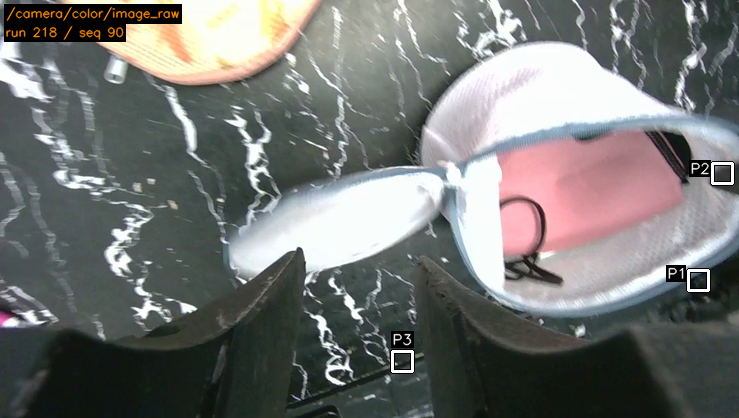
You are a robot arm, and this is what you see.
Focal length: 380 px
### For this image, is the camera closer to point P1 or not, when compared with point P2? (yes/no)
no

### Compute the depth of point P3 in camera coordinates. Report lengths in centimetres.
Depth: 38.8 centimeters.

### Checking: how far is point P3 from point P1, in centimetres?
They're about 33.9 centimeters apart.

